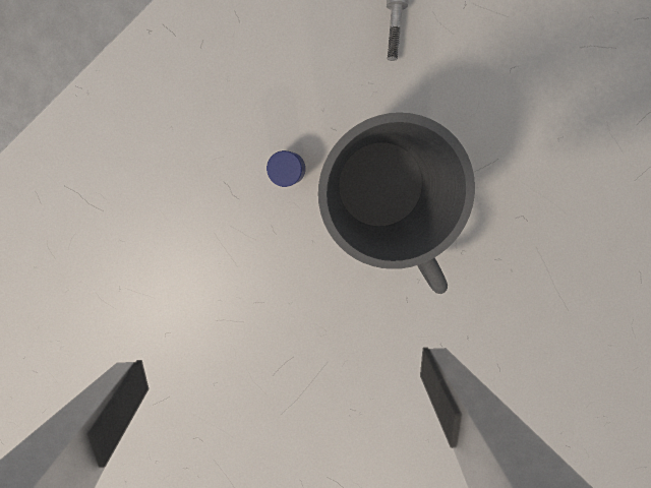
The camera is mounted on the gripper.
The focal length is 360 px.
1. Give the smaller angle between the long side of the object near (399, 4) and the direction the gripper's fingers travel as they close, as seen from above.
around 86°
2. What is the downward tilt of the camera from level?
around 77°
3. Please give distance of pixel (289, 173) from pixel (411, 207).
around 0.10 m
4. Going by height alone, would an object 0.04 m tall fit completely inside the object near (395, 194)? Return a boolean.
true
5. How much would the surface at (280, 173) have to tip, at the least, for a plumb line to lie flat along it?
around 90°
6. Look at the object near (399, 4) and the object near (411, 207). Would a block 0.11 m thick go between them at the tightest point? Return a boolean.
false
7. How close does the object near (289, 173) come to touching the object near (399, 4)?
around 0.10 m
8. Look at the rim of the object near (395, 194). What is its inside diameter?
around 0.08 m
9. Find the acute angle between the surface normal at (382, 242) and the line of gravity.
around 85°
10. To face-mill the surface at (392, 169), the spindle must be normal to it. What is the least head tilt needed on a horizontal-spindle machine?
around 90°
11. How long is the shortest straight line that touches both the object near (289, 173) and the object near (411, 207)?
around 0.02 m
